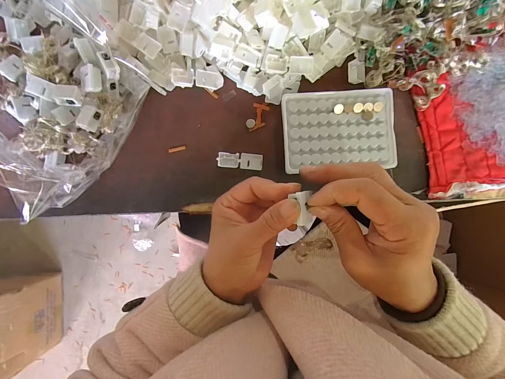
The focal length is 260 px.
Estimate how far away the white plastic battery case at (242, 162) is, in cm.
32.6
